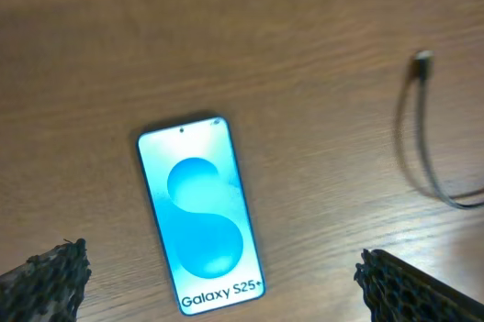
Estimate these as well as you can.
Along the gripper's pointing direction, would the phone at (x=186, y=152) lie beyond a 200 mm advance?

no

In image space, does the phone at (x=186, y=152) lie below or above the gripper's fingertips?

above

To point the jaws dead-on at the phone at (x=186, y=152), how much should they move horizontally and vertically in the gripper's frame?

left 33 mm, down 30 mm

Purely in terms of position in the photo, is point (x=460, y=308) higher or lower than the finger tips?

lower

